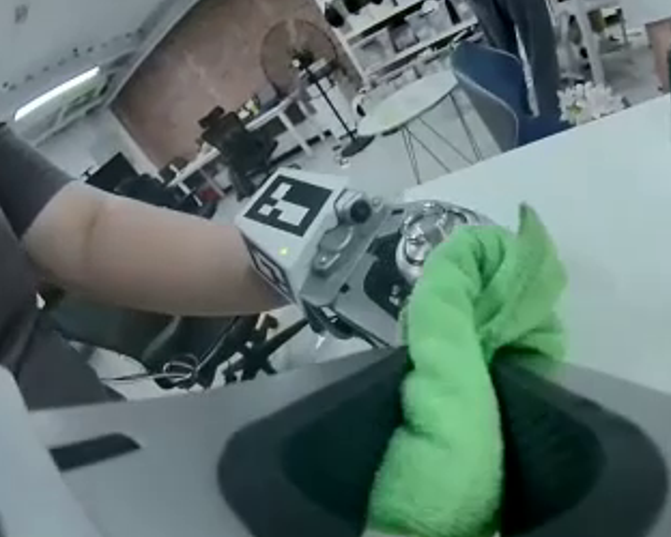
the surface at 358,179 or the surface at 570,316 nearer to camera the surface at 570,316
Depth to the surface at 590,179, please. 266 mm
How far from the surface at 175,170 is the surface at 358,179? 4096 mm
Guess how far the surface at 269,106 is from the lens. 4119 mm
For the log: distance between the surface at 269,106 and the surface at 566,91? 4126 mm
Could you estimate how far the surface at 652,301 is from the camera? 168 mm
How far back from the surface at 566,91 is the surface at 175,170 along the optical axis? 4827 mm
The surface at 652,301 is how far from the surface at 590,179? 166 mm
